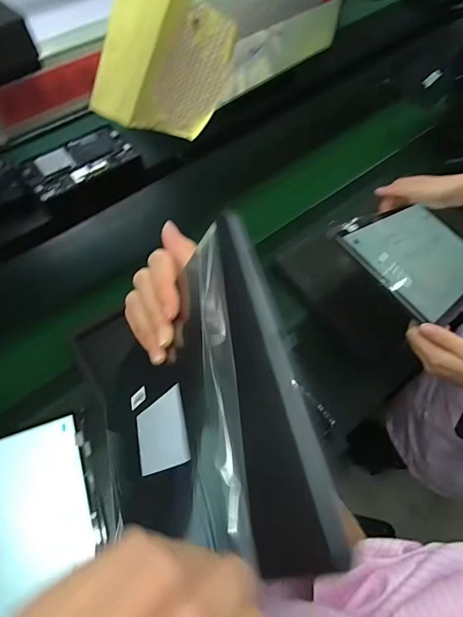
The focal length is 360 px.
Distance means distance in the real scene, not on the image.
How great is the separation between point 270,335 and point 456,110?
107.4 cm

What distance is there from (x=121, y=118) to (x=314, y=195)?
0.849 meters

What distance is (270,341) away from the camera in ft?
0.513

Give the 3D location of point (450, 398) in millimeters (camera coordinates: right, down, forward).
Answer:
(373, 154, 620)

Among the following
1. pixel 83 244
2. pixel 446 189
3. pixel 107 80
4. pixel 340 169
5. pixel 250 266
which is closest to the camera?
pixel 250 266

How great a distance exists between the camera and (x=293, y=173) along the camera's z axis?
1.139 meters

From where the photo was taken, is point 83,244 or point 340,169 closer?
point 83,244

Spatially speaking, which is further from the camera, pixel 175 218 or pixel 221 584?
pixel 175 218

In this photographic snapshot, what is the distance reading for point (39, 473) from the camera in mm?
550

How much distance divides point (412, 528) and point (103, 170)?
139.8 centimetres

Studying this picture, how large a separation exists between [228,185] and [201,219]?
0.461 feet

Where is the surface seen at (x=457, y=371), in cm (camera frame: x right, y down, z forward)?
(24.4, 6.8, 39.3)

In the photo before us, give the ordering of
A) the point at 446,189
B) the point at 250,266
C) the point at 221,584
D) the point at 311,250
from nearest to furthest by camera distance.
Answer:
the point at 221,584 → the point at 250,266 → the point at 446,189 → the point at 311,250

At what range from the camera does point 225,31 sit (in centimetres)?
38.6

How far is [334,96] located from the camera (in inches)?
44.87

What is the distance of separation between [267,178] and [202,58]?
2.507ft

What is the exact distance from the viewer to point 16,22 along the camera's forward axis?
261mm

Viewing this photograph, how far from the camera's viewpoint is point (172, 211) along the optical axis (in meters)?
1.006

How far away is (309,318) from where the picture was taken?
0.736 m

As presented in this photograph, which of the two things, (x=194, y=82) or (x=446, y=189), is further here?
(x=446, y=189)

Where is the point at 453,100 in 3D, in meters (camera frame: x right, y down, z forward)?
(0.562, -0.526, 0.922)

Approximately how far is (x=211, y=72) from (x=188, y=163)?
1.954ft

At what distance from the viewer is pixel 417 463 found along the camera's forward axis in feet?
2.388
